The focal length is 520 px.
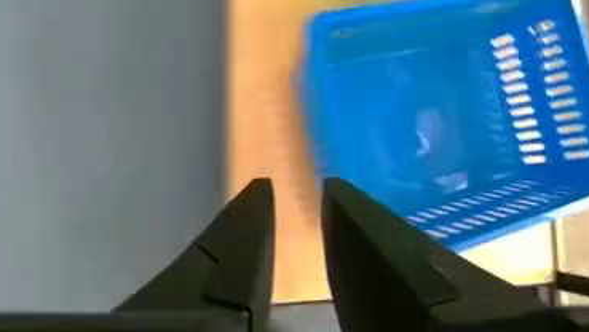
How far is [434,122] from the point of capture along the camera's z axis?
0.302 metres

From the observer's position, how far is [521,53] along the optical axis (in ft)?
0.974

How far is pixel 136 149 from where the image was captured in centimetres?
28.4

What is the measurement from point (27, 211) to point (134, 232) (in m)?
0.056

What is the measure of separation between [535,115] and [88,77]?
0.247 m

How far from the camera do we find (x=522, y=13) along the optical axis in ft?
0.949

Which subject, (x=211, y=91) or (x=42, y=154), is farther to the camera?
(x=211, y=91)

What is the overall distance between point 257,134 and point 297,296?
8.3 centimetres

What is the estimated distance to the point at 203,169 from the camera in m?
0.296

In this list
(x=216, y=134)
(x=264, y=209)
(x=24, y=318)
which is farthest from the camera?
(x=216, y=134)

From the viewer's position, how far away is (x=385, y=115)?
0.960ft

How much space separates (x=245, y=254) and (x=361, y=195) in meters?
0.032

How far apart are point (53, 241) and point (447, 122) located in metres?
0.225

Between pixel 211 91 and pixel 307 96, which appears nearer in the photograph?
pixel 307 96

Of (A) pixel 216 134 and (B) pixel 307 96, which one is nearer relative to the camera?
(B) pixel 307 96

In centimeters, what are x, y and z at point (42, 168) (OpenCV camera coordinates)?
(-13.3, 0.1, 26.8)

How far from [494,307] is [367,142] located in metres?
0.228

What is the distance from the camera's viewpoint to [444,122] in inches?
11.95

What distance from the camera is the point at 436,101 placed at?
0.993 feet

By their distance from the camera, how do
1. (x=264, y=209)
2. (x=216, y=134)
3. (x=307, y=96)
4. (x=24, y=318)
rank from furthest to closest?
(x=216, y=134), (x=307, y=96), (x=264, y=209), (x=24, y=318)

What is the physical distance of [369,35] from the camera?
0.257 m

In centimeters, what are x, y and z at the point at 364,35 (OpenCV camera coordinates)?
(3.4, -6.4, 25.4)

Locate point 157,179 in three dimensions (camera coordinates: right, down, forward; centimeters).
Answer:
(-7.6, 0.7, 28.7)
